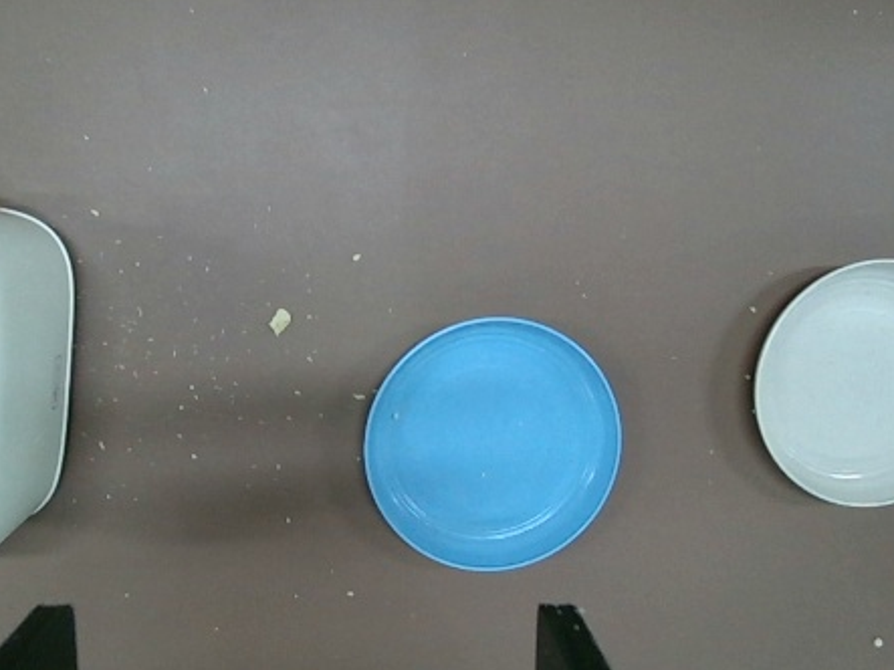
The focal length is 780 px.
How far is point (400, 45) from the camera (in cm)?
57.7
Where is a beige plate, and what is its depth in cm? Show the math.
Location: (874, 380)
Edges: (874, 261), (874, 505)
Apparent span = 505 - 261 = 244 px
Actual span ~ 19.6 cm
Depth = focal length * actual span / apparent span = 780 * 19.6 / 244 = 62.7 cm
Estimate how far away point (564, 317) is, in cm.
60.9
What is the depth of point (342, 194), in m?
0.587
